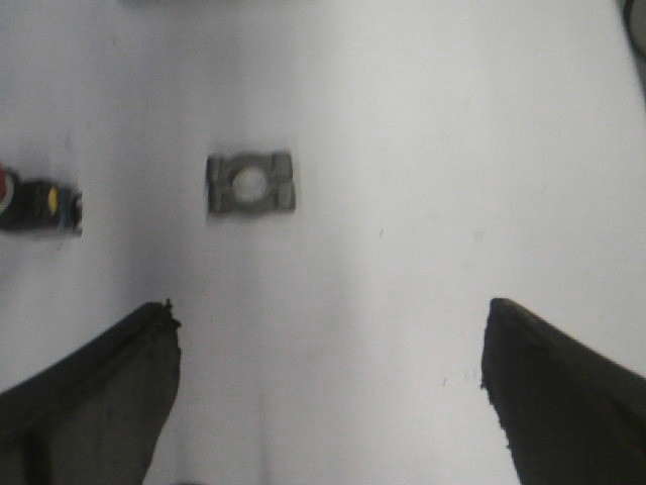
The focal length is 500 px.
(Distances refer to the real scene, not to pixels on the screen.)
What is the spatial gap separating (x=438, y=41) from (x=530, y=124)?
77 mm

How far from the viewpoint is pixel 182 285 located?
29.2cm

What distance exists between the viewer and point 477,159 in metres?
0.297

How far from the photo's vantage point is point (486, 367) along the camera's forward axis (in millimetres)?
116

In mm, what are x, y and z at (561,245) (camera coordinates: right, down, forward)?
(134, 13, 283)

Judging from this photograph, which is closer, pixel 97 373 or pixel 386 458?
pixel 97 373

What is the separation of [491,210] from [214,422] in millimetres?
197

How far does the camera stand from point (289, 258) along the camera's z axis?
11.50 inches

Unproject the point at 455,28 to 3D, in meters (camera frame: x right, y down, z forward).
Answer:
(0.084, -0.123, 0.318)

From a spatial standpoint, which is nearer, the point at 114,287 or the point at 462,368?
the point at 462,368

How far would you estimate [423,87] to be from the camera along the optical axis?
1.018 ft

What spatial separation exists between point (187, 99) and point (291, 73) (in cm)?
6.9

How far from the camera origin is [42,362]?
28.7cm

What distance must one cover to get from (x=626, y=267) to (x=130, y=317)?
0.271m

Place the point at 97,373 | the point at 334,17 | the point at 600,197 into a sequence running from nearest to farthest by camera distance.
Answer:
the point at 97,373 < the point at 600,197 < the point at 334,17

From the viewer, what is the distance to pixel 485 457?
26.4 centimetres

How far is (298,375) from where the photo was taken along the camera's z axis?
27.8 centimetres

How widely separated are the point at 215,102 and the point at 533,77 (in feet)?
0.649

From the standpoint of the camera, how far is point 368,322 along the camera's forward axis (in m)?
0.281

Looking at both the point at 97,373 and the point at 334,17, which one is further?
the point at 334,17

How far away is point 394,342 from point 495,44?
0.634 ft

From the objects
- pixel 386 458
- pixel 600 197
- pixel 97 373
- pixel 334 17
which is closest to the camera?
pixel 97 373

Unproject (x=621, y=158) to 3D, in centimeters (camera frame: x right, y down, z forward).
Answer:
(17.3, -3.7, 29.2)
